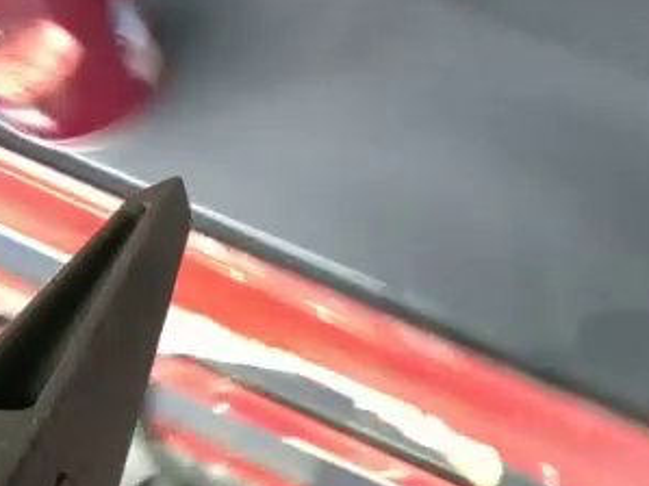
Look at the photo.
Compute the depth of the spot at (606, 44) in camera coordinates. Roughly 28.8 centimetres.
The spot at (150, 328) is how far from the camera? 11.1 centimetres from the camera.
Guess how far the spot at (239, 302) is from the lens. It's about 26.1 centimetres away.
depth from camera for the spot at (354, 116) The depth is 27.8 centimetres.
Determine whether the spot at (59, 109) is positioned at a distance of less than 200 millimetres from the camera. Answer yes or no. No
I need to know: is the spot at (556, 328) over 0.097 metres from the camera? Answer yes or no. Yes
